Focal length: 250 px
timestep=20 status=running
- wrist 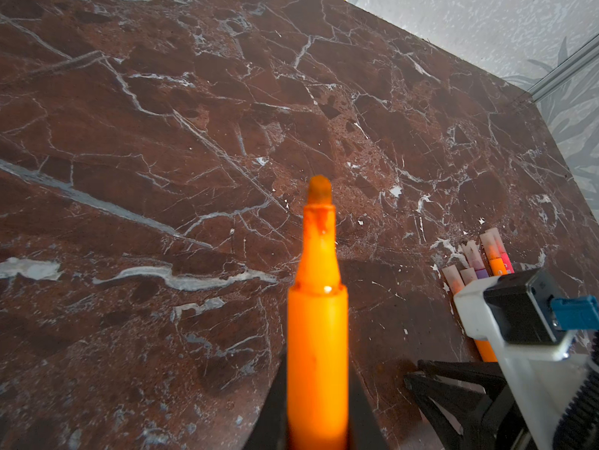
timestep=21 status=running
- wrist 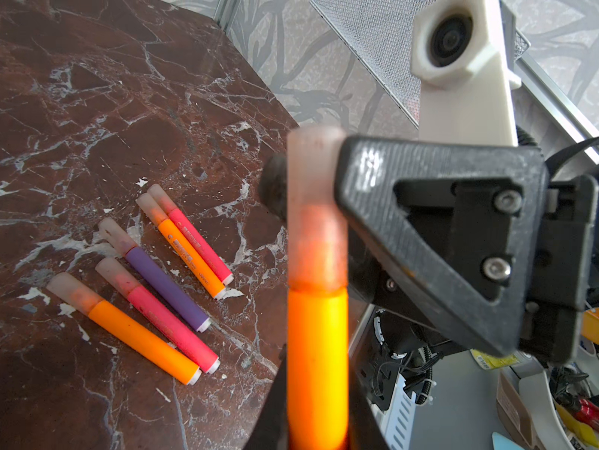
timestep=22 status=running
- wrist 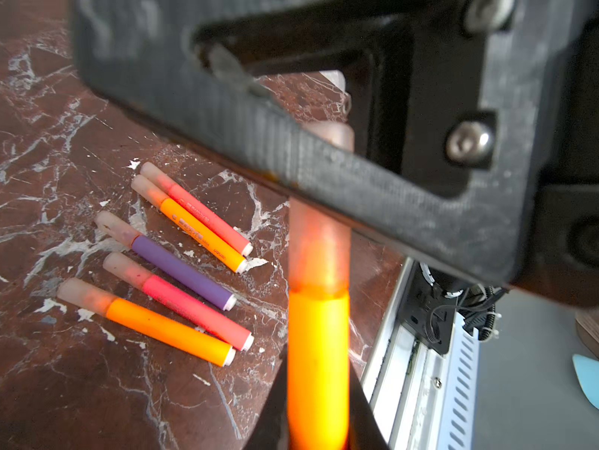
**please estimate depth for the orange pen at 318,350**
Approx. 0.058 metres.

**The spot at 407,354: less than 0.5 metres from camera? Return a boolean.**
True

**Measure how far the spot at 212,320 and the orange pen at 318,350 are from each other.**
Approx. 0.185 metres.

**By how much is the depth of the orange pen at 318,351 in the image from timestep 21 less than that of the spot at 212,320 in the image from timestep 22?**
0.161 metres.

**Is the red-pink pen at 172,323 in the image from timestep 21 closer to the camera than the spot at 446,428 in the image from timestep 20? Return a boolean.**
False

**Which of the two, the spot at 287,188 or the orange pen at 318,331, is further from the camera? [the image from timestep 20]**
The spot at 287,188.

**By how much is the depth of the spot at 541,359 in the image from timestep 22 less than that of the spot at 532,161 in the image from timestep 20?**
0.161 metres.

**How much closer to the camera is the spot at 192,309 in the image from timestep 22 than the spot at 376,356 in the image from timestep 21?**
0.131 metres.

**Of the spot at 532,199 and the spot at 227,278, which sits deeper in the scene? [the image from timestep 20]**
The spot at 532,199.

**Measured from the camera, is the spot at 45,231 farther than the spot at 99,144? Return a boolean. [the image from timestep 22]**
False

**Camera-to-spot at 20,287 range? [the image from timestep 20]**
Approx. 0.170 metres.

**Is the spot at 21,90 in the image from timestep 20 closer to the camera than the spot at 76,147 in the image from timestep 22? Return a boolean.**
True

